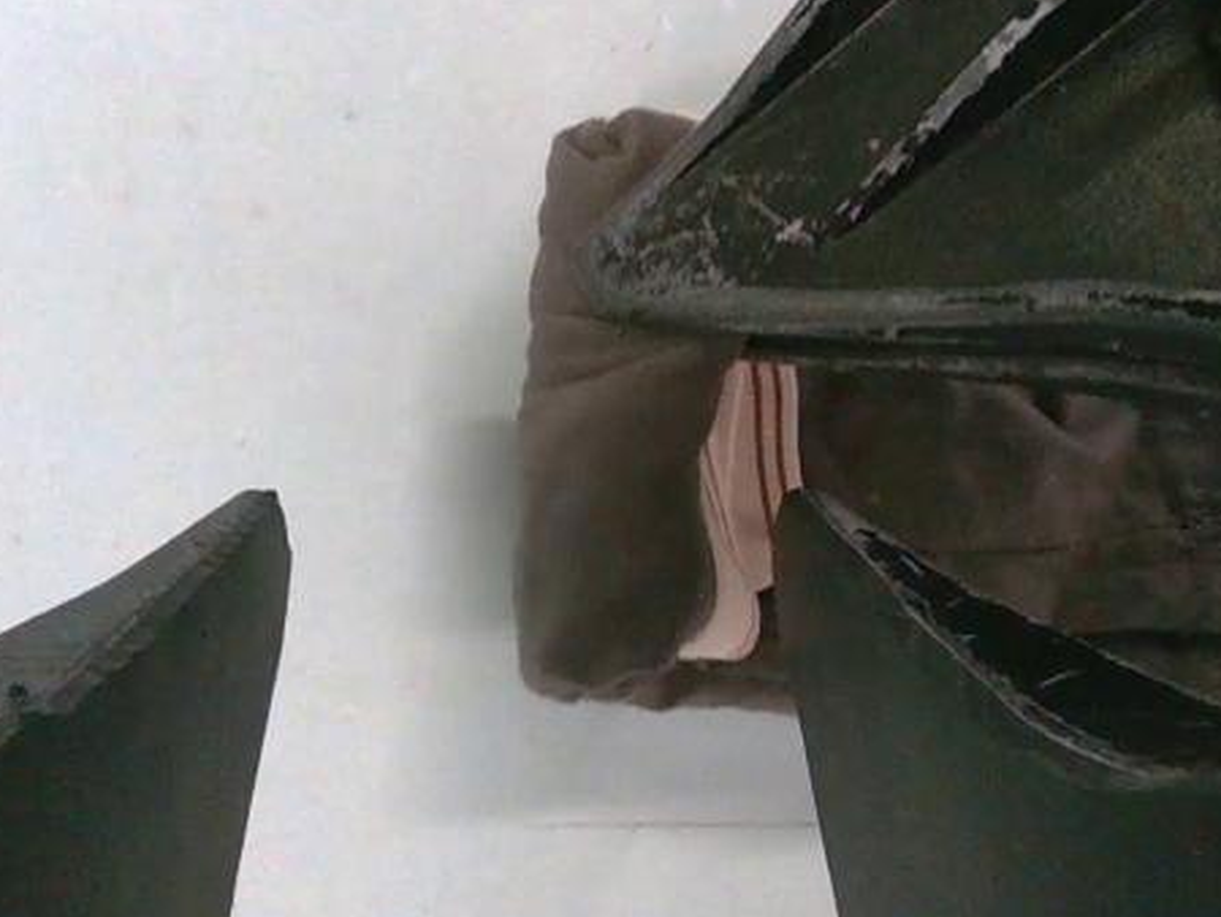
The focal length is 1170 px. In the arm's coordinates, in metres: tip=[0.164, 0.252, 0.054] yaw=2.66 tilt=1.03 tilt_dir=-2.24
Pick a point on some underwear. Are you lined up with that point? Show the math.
Underwear: at (606, 432)
Where the gripper would land if it went straight down: (523, 516)
Offset right in the picture ~ 0.009 m
Offset up in the picture ~ 0.010 m
Picture right, in the arm's axes = (cos(yaw), sin(yaw)) = (cos(2.66), sin(2.66)) = (-0.886, 0.463)
Picture up, in the arm's axes = (-sin(yaw), cos(yaw)) = (-0.463, -0.886)
Move = offset right * picture right + offset up * picture up = 0.009 * (-0.886, 0.463) + 0.010 * (-0.463, -0.886) = (-0.013, -0.005) m
Goal = tip + move = (0.164, 0.252) + (-0.013, -0.005) = (0.151, 0.247) m
Distance to move = sqrt((-0.013)**2 + (-0.005)**2) = 0.014 m
Lined up (within 0.02 m)? 0.014 < 0.02, so yes
